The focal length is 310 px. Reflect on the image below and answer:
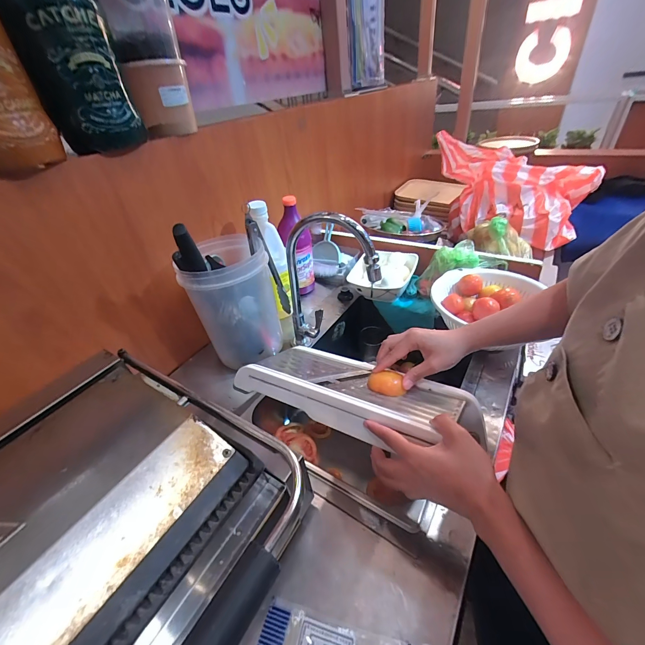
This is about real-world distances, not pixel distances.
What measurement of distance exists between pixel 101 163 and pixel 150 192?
78mm

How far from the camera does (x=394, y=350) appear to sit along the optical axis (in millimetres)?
452

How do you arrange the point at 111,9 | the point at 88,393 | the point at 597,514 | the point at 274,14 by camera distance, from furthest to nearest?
1. the point at 274,14
2. the point at 111,9
3. the point at 88,393
4. the point at 597,514

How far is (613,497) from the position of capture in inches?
7.09

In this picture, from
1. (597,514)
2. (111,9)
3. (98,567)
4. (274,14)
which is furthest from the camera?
(274,14)

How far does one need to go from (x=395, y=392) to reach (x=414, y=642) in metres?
0.255

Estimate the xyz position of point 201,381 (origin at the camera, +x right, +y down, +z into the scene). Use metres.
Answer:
(-0.266, 0.130, 0.674)

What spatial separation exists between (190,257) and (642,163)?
5.477 ft

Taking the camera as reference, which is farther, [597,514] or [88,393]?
[88,393]

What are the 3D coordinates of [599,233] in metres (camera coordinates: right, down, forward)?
(1.025, -0.330, 1.135)

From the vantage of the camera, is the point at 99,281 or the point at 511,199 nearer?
the point at 99,281

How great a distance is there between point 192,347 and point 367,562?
0.503 m

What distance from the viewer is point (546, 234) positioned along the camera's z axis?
0.912m

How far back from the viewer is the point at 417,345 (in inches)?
17.20

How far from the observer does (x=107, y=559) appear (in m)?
0.244

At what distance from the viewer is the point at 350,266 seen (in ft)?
2.795

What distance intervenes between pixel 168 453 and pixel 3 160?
0.397 m

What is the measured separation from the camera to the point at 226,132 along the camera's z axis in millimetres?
608

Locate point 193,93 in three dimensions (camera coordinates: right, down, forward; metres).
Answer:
(-0.272, -0.483, 0.648)

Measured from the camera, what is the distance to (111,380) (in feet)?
1.235

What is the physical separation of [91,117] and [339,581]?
67.4 cm

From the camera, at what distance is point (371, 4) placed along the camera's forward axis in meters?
0.937

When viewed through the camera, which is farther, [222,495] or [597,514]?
[222,495]
